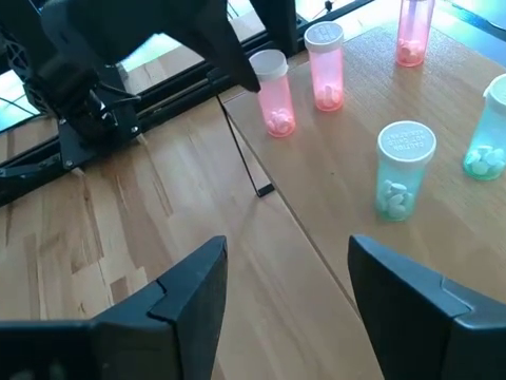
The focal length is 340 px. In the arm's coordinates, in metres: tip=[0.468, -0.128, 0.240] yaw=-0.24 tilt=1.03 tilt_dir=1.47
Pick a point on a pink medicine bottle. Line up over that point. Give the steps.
Pink medicine bottle: at (323, 36)
Spot straight below the gripper: (338, 376)
Offset right in the picture ≈ 0.025 m (as if seen from straight overhead; perspective puts the point's pixel left of the landing spot)
Offset up in the picture ≈ 0.168 m
Picture right, in the arm's axes = (cos(yaw), sin(yaw)) = (cos(-0.24), sin(-0.24)) = (0.971, -0.238)
Picture up, in the arm's axes = (-sin(yaw), cos(yaw)) = (0.238, 0.971)
Move = offset right × picture right + offset up × picture up = 0.025 × (0.971, -0.238) + 0.168 × (0.238, 0.971) = (0.064, 0.157) m
New position = tip + move = (0.468, -0.128) + (0.064, 0.157) = (0.532, 0.029) m
Distance to move = √(0.064² + 0.157²) = 0.170 m
Lined up to begin with (within 0.02 m)? 0.170 ≥ 0.02, so no
